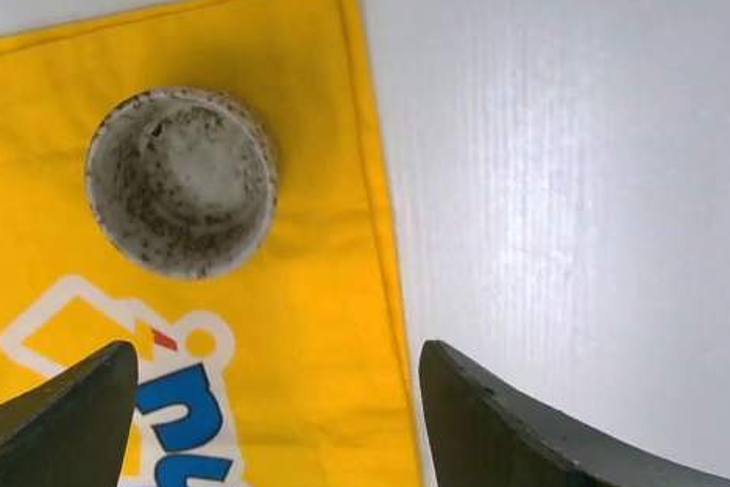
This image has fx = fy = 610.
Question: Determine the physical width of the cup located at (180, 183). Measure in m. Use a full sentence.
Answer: Width-wise, the cup located at (180, 183) comes in at 0.07 metres.

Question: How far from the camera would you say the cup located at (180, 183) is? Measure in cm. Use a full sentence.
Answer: The distance from the camera to the cup located at (180, 183) is 26 centimetres.

